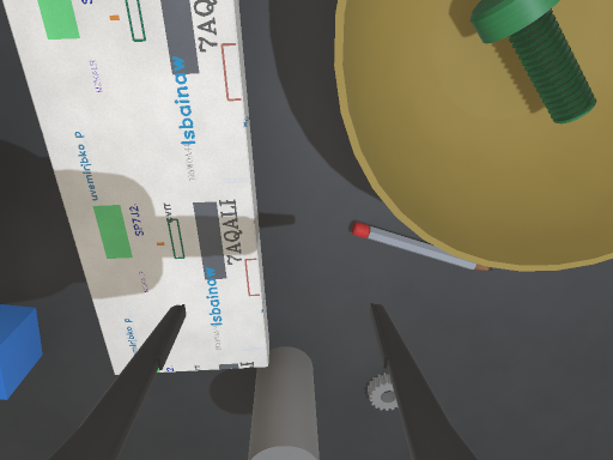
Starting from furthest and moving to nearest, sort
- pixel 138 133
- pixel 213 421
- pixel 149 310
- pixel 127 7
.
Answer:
pixel 213 421 > pixel 149 310 > pixel 138 133 > pixel 127 7

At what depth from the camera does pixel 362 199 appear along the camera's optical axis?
24.4 centimetres

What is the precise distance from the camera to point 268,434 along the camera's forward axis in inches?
8.87

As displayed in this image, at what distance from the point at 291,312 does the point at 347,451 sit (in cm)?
14.5

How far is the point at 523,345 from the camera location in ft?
0.969

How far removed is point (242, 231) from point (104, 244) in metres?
0.076

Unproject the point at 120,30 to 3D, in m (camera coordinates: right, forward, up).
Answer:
(-0.082, 0.183, 0.088)

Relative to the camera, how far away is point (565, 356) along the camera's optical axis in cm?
30.1

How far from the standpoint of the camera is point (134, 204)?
0.217 metres

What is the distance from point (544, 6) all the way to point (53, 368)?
1.155ft

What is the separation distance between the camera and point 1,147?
0.733 ft

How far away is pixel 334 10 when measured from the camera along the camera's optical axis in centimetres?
20.2

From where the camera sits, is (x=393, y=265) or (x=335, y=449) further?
(x=335, y=449)

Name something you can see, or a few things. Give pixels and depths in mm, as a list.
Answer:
- gear (380,394): 297 mm
- pencil (412,246): 250 mm
- box (153,168): 209 mm
- cylinder (284,409): 239 mm
- bolt (539,53): 185 mm
- bowl (479,132): 224 mm

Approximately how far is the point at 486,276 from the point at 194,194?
0.191 meters

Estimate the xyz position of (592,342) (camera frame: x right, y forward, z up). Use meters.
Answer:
(0.205, 0.296, -0.080)

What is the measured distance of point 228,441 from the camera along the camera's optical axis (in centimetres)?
32.5

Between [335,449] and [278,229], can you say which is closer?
[278,229]
